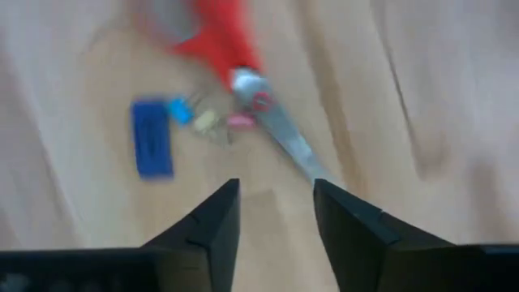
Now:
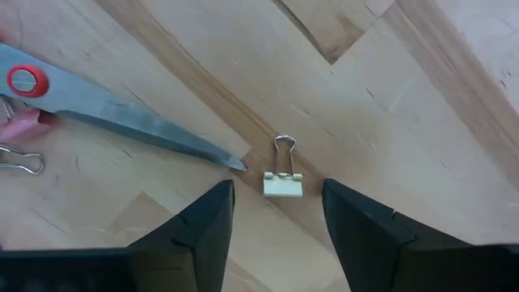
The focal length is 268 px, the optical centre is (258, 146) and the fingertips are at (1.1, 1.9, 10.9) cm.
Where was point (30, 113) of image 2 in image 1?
[251, 117]
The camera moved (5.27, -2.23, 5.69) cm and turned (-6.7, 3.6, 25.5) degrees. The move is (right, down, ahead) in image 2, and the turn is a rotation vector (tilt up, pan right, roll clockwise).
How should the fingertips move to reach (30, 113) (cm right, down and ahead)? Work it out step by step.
In image 1: (251, 117)
Lens distortion: small
With the camera's turn undone = (251, 117) rotated by (6.7, -3.6, -25.5) degrees = (215, 95)
Disparity in x = 215 - 30 = 185 px
Pixels from centre = 215 - 258 = -43 px
Depth = (focal length · move right - pixels from centre · move ahead) / disparity = (268 · 5.27 - (-43) · 5.69) / 185 = (1412.36 - (-244.67)) / 185 = 1657.03 / 185 = 9.0 cm
Right of the camera ≈ -7.8 cm
Down from the camera ≈ -1.1 cm
From the fingertips = (right, down, depth) - fingertips = (-7.8, -1.1, 9.0) - (1.1, 1.9, 10.9) = (-8.9, -3.0, -1.9) cm
Between the fingers? no
